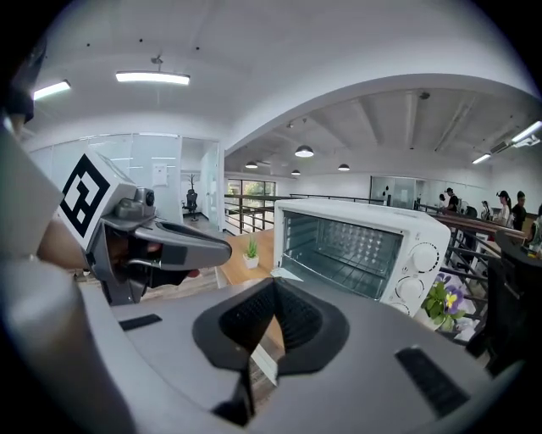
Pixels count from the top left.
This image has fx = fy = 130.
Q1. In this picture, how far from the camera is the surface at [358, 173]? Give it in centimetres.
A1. 468.0 cm

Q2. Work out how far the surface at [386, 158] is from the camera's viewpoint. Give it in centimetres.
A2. 371.1 cm

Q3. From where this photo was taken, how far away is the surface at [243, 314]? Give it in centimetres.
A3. 6.5 cm

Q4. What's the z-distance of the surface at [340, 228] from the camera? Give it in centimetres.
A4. 48.6 cm

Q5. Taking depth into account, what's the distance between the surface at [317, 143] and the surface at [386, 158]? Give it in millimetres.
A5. 2783 mm

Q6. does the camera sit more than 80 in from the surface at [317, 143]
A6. yes

